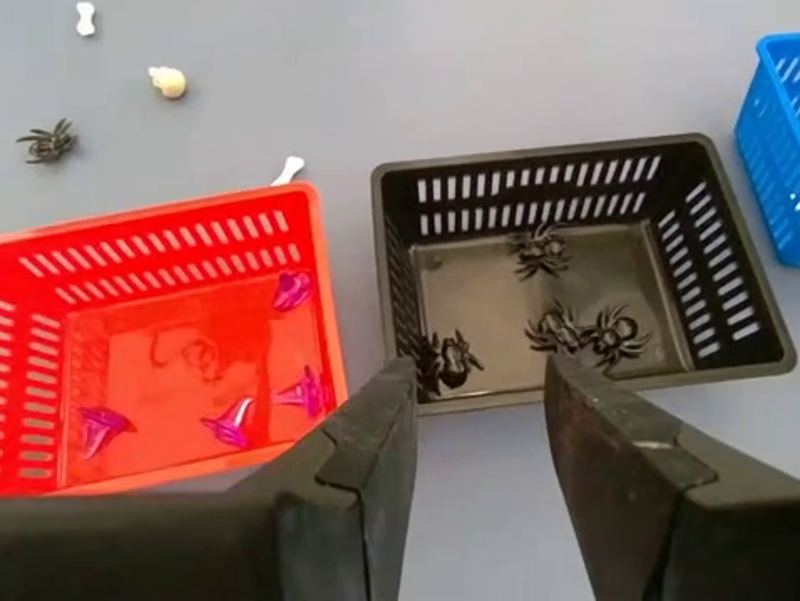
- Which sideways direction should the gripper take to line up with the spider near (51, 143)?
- left
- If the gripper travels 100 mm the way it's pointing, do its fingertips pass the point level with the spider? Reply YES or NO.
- NO
